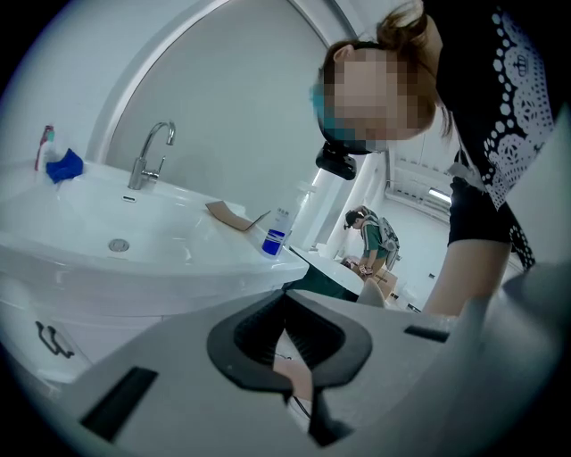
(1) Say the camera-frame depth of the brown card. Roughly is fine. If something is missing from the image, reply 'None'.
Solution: ~23 inches
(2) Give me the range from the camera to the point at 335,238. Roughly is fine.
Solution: ~90 inches
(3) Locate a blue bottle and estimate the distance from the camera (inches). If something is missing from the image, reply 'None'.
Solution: 275,238, 15 inches
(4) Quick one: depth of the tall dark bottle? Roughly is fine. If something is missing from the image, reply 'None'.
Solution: None
